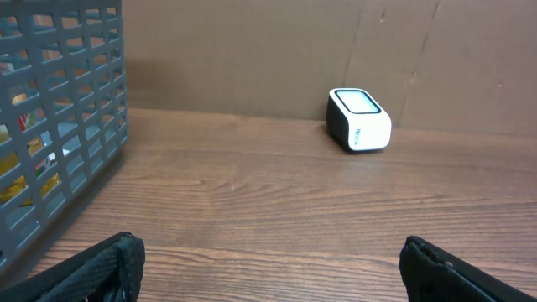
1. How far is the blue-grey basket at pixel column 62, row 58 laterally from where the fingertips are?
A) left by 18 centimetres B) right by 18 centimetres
A
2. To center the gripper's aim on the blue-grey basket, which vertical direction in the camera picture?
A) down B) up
B
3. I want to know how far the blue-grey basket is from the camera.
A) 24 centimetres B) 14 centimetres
A
